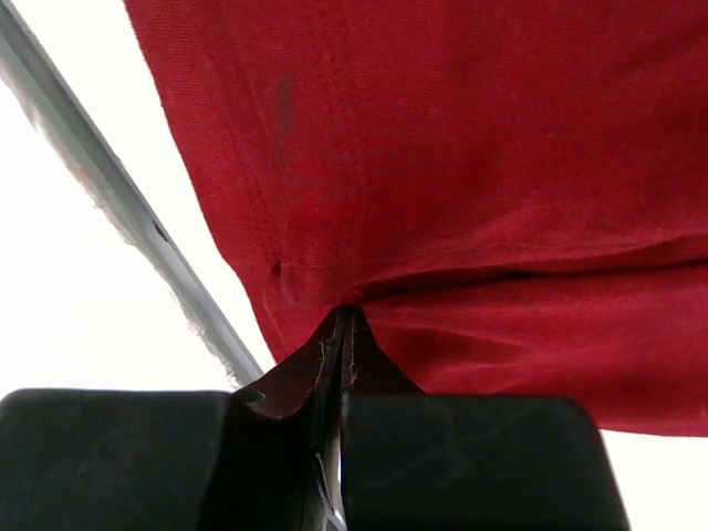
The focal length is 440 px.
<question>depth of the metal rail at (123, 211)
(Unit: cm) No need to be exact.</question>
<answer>14cm from the camera.</answer>
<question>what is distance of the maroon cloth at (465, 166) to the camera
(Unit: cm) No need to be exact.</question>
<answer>11cm.</answer>
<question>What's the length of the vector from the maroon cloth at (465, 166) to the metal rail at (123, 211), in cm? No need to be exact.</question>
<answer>Approximately 11cm.</answer>
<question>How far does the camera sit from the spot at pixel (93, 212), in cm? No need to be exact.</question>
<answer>It's 14cm away.</answer>
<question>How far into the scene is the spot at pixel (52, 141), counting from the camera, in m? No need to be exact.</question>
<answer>The depth is 0.13m.</answer>
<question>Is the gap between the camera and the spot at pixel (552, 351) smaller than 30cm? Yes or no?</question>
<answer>yes</answer>
